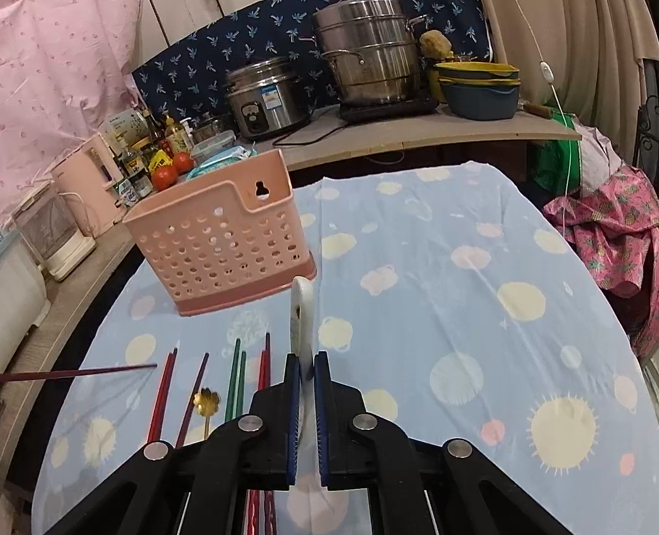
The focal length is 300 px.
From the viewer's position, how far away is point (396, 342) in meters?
0.262

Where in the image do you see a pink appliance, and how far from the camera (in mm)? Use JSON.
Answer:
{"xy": [87, 179], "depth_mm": 570}

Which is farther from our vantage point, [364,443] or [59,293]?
[59,293]

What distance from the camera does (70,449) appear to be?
216 millimetres

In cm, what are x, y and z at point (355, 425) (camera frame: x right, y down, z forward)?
(0.7, 3.9, 6.9)

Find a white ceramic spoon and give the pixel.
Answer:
(302,322)

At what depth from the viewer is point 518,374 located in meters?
0.205

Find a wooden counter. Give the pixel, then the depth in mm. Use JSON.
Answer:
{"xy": [404, 135], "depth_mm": 637}

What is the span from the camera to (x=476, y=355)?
9.06 inches

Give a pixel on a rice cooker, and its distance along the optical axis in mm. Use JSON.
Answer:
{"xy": [264, 98], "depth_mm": 810}

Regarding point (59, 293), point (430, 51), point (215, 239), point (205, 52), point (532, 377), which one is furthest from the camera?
point (205, 52)

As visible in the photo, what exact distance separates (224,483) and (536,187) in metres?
0.992

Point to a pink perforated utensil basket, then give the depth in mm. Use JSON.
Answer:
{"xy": [220, 243], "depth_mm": 304}

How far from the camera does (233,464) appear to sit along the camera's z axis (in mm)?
54

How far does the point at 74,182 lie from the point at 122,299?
0.419 meters

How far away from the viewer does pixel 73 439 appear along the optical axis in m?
0.227

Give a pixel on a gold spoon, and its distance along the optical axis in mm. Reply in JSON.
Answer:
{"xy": [206, 403], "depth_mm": 244}

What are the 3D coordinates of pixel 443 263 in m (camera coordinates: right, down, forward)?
(0.128, -0.006, 0.326)

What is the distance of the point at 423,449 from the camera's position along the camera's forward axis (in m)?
0.064

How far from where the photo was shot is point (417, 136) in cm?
61.5

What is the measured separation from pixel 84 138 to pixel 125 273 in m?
0.721

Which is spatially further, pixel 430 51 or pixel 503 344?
pixel 430 51

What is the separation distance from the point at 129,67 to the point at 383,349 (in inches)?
57.62
